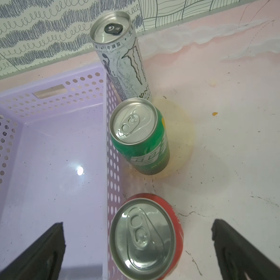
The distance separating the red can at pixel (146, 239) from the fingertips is 0.039 m.
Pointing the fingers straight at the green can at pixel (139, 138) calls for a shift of 0.001 m to the right and 0.016 m up.
